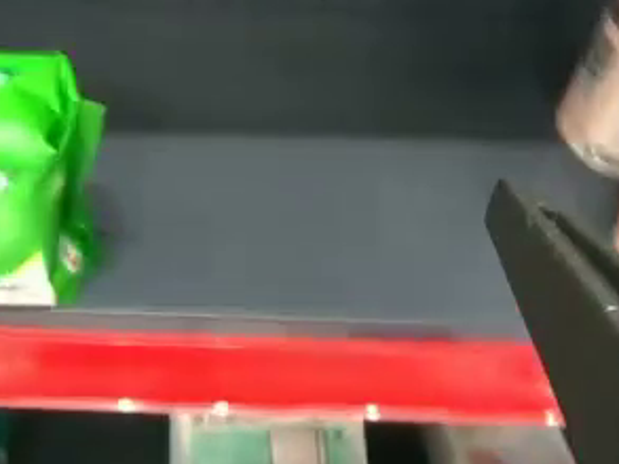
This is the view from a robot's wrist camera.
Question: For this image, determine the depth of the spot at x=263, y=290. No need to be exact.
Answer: Relative to the camera, the spot at x=263, y=290 sits at a depth of 0.33 m.

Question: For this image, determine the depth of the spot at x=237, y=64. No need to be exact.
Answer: Relative to the camera, the spot at x=237, y=64 sits at a depth of 0.46 m.

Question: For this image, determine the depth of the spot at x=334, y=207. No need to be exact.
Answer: Relative to the camera, the spot at x=334, y=207 sits at a depth of 0.38 m.

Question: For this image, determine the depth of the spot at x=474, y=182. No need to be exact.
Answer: Relative to the camera, the spot at x=474, y=182 sits at a depth of 0.41 m.

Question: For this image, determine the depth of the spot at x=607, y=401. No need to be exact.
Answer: Relative to the camera, the spot at x=607, y=401 sits at a depth of 0.11 m.

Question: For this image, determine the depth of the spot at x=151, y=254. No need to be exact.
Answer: Relative to the camera, the spot at x=151, y=254 sits at a depth of 0.33 m.

